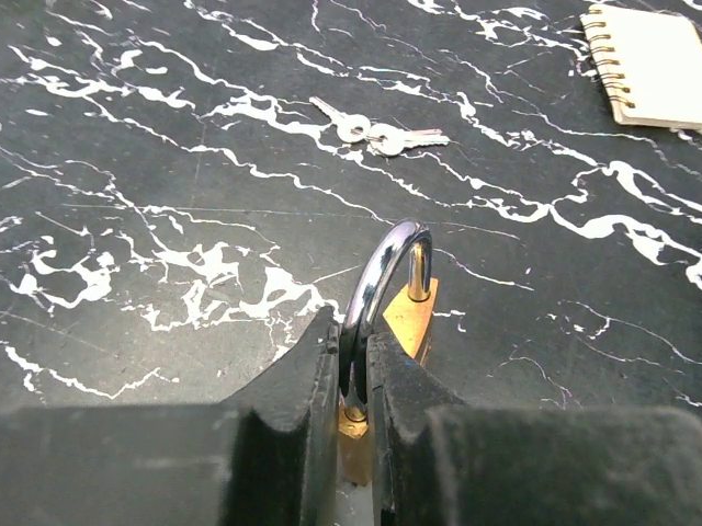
From the camera's viewpoint, is point (640, 449) closer in than point (455, 359)?
Options: Yes | No

Yes

Estimate how far from the lens point (436, 172) is.
Options: 40.0 centimeters | 26.4 centimeters

26.4 centimeters

Estimate the distance from the camera to point (304, 92).
Options: 18.4 centimeters | 28.7 centimeters | 44.7 centimeters

28.7 centimeters

In this picture, how far from the camera is point (52, 262)?
Options: 22.2 centimeters | 5.4 centimeters | 11.0 centimeters | 2.7 centimeters

22.2 centimeters

